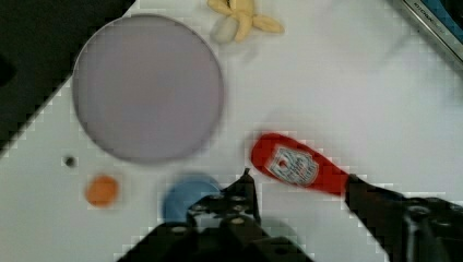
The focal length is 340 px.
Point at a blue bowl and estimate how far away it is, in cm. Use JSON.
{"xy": [188, 197], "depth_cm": 55.0}
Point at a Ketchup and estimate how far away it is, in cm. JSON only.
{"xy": [297, 166], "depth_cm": 54.4}
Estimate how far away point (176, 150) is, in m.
0.550
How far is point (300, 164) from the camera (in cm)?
54.4
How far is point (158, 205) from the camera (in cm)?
56.7
